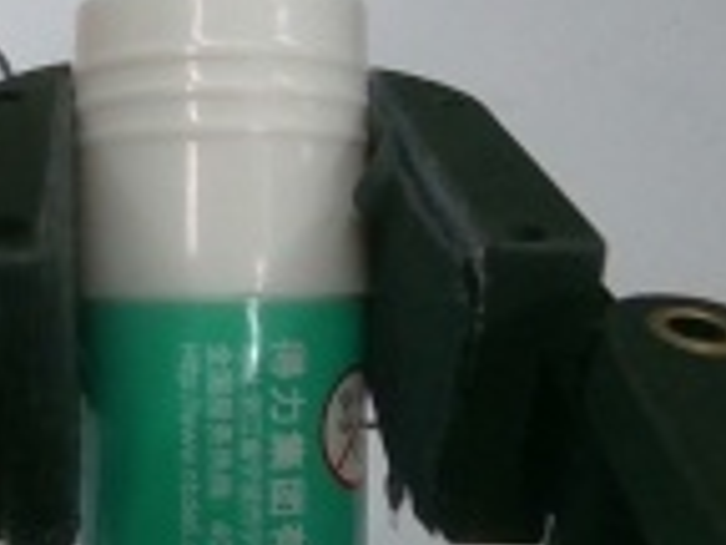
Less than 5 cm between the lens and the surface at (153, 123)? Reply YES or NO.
NO
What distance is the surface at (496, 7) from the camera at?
35.4 cm
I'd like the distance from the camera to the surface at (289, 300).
9.5 cm
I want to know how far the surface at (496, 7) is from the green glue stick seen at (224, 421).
28.3 cm
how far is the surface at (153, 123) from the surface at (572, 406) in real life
4.2 cm
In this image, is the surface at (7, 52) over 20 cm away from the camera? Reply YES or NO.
YES
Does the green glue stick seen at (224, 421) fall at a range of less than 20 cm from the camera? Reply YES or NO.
YES
